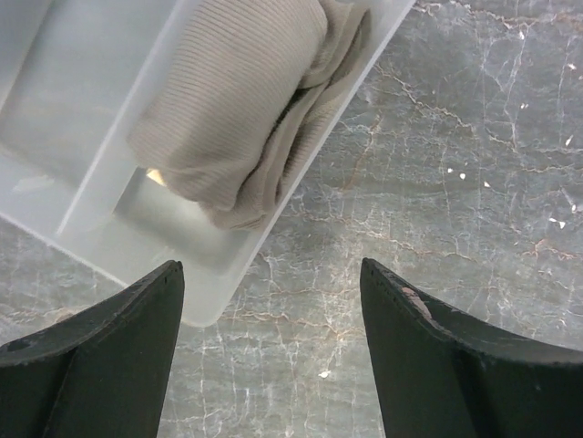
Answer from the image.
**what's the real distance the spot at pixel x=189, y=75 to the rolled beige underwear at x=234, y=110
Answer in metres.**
0.020 m

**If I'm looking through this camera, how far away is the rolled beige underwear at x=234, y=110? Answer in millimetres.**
145 mm

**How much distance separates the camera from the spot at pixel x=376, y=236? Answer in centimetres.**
21.1 cm

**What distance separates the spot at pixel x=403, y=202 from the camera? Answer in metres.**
0.209 m

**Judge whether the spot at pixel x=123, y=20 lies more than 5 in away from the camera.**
yes

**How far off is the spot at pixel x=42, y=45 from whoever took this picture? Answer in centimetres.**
18.9 cm

